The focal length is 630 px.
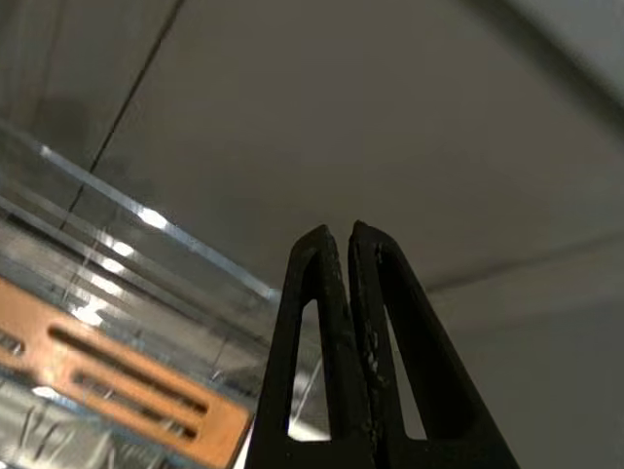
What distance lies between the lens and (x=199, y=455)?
0.438 metres

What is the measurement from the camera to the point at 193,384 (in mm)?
447

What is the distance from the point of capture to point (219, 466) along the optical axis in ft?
1.458

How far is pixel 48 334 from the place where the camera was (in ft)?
1.319

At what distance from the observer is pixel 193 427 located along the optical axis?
442 millimetres
